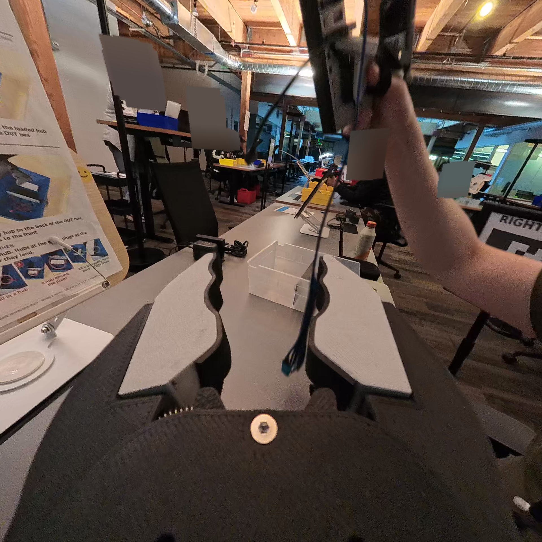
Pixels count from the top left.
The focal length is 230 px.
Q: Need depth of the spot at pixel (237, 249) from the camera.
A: About 84 centimetres.
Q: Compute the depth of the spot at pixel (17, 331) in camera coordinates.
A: About 27 centimetres.
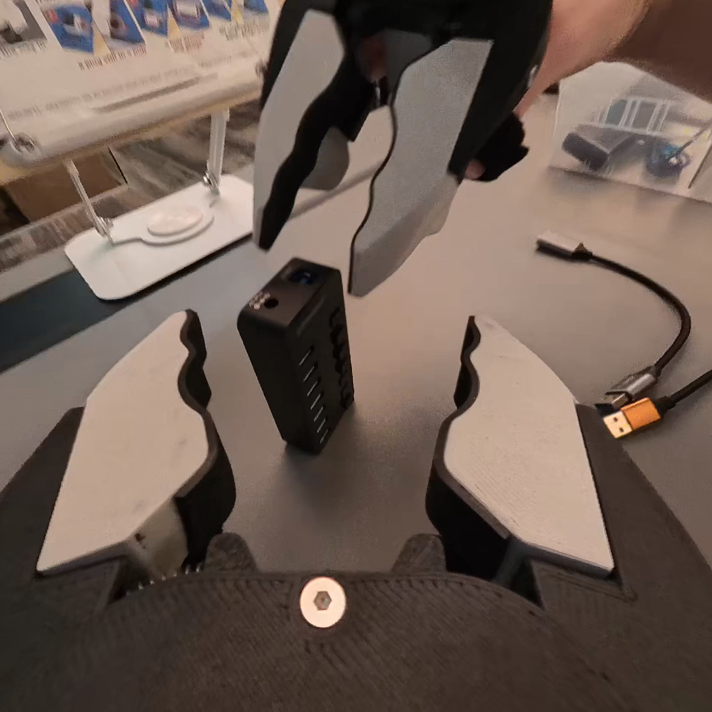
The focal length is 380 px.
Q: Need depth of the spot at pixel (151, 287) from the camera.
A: About 36 centimetres.
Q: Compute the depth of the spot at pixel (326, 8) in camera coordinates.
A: About 14 centimetres.
